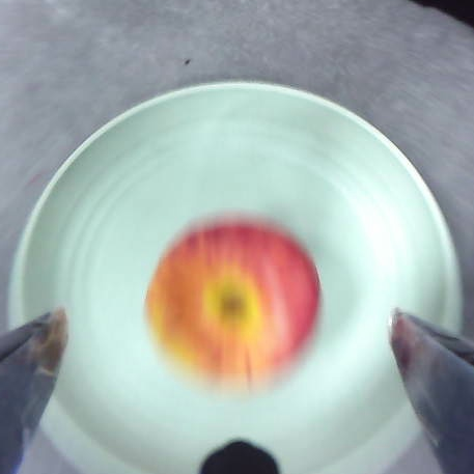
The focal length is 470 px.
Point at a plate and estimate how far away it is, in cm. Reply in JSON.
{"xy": [273, 154], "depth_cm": 25.1}
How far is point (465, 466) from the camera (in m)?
0.101
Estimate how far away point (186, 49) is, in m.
0.275
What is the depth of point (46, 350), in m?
0.115
